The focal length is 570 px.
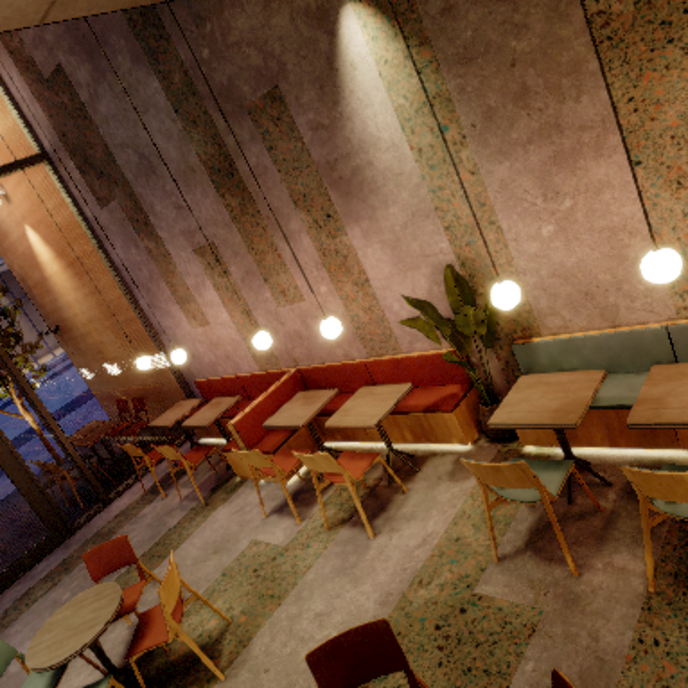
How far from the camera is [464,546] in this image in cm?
421

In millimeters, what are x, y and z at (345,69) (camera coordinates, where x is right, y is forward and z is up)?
(9, 4639, 2197)

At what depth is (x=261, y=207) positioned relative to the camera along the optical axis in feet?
19.8

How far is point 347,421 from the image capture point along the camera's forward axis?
514 cm

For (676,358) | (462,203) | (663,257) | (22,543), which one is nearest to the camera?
(663,257)

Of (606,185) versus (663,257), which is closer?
(663,257)

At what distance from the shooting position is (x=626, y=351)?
4387mm

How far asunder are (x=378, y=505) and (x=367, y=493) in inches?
10.9

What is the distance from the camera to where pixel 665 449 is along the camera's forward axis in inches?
165

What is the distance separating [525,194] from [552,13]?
1.17m

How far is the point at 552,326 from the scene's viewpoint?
187 inches

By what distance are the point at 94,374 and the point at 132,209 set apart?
504cm

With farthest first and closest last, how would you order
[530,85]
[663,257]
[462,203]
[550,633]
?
[462,203], [530,85], [550,633], [663,257]

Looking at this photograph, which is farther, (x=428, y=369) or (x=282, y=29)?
(x=428, y=369)

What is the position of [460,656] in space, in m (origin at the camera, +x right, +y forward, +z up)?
(0.69, 3.40, -1.86)

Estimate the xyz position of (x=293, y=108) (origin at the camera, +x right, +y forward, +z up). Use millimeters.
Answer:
(-453, 5135, 2090)

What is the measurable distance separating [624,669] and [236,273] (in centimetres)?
540

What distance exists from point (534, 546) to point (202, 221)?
497cm

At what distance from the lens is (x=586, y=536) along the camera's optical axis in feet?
12.5

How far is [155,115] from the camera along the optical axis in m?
6.27

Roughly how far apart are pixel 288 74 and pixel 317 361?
3151 mm

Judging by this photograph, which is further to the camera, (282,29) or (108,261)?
(108,261)

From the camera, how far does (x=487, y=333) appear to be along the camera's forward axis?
487cm
